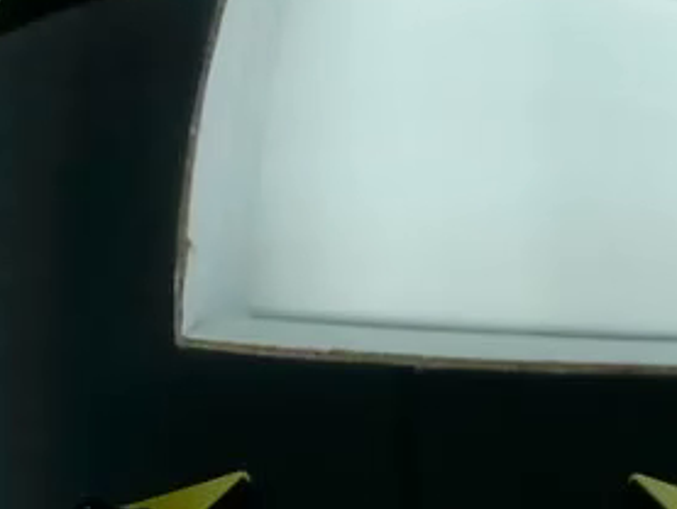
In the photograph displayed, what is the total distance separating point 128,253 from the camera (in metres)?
0.39

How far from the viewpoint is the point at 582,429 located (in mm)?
312

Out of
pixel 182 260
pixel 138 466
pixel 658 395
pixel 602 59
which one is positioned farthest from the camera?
pixel 138 466

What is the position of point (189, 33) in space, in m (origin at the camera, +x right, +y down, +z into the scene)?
(-0.133, -0.185, 0.398)

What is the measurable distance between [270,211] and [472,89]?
0.550 feet

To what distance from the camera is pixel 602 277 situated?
31.6cm

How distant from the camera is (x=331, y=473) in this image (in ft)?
1.14

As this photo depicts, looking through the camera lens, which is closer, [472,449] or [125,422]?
[472,449]

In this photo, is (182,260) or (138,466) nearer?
(182,260)

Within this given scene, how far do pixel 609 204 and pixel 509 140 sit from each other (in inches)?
3.28

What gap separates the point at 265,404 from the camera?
359 mm

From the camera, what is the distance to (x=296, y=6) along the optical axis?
0.38 m

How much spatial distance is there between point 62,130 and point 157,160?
0.401ft

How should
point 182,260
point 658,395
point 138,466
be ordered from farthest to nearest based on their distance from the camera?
point 138,466
point 658,395
point 182,260

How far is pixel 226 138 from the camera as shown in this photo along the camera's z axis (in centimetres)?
30.6

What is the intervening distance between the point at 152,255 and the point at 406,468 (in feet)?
0.81

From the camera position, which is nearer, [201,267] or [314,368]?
[201,267]

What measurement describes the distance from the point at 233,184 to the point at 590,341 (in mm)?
249

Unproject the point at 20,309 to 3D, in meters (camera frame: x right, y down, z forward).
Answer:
(-0.302, 0.044, 0.416)

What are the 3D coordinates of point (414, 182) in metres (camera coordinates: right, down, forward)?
(0.051, -0.049, 0.348)

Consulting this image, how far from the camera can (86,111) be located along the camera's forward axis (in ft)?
1.36

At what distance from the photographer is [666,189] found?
1.021 ft

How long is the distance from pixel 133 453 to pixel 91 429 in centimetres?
4.7
